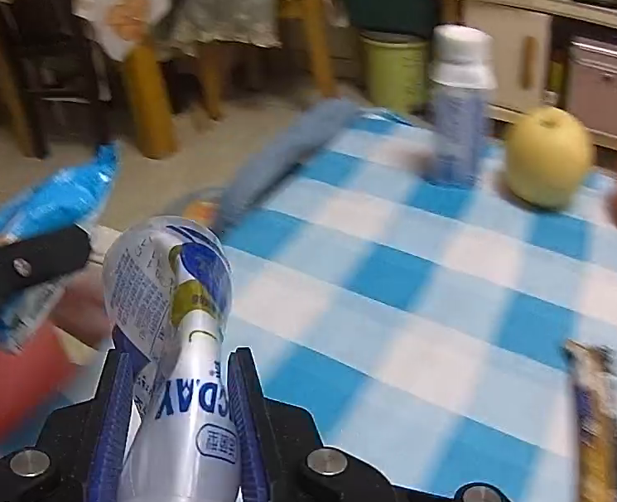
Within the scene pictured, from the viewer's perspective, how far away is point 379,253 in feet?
1.267

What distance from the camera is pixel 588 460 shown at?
23.0 centimetres

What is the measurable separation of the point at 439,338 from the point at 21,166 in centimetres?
166.8

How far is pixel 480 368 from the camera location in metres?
0.298

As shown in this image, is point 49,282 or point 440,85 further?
point 440,85

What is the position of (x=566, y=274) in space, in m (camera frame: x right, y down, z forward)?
(0.201, 0.019, 0.355)

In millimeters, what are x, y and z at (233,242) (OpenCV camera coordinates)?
(-60, -7, 404)

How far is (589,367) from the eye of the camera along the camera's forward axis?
27.3 centimetres

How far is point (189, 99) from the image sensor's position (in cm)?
179.8

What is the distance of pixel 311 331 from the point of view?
12.94 inches

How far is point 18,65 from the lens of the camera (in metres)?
1.390

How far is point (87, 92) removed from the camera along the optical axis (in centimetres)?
138.3

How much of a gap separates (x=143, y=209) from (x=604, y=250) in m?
1.146

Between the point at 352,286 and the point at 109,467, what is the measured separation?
0.287 m

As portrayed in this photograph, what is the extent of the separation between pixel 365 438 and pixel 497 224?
22.5cm

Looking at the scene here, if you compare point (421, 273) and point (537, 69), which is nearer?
point (421, 273)

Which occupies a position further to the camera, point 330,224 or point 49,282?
point 330,224
